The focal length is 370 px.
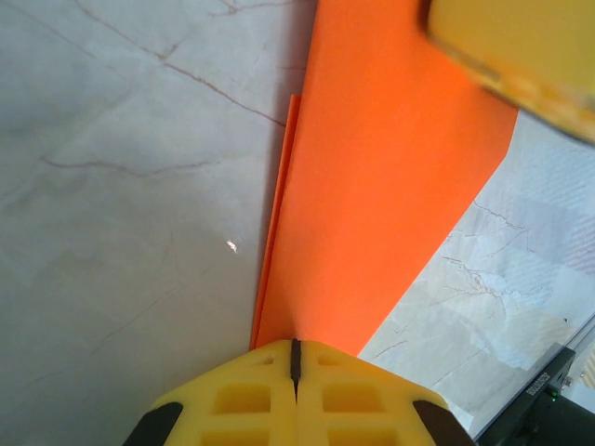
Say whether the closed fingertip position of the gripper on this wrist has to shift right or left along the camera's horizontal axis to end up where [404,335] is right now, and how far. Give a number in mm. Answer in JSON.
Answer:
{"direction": "right", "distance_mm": 41}

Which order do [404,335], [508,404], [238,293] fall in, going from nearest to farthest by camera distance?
1. [238,293]
2. [404,335]
3. [508,404]

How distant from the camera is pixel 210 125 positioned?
6.2cm

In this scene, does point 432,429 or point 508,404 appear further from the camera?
point 508,404

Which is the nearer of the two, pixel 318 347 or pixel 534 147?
pixel 318 347

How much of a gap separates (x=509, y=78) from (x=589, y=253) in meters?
0.32

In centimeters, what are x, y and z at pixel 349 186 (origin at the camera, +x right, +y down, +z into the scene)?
(1.3, -0.9, 8.5)

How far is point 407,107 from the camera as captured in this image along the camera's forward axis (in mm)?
91

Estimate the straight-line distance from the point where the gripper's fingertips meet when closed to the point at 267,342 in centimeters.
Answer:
1.2

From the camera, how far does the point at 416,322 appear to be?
0.449 feet

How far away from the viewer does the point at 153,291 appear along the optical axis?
2.54 inches

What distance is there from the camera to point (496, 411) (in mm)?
278

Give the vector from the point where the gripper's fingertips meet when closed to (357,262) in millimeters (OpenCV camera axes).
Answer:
(17, -25, 6)

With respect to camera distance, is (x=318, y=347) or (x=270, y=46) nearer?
(x=270, y=46)

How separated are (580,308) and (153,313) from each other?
447mm

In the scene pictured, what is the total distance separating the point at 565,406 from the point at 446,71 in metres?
0.36

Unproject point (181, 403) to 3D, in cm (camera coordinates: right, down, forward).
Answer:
(-1.9, 3.1, 6.3)

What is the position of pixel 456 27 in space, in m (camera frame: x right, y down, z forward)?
(0.034, -0.041, 0.075)

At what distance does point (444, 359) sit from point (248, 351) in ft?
0.40

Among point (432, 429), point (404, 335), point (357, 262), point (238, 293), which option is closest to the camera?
point (432, 429)

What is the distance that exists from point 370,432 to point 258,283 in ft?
0.12

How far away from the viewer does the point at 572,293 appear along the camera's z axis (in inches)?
12.43

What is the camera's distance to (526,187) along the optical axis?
16.4 cm

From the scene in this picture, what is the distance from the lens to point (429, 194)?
4.43 inches

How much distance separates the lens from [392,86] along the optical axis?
85 millimetres

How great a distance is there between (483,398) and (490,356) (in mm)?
43

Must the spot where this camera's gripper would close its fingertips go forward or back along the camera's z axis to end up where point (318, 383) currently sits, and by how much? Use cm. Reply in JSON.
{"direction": "back", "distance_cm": 2.4}
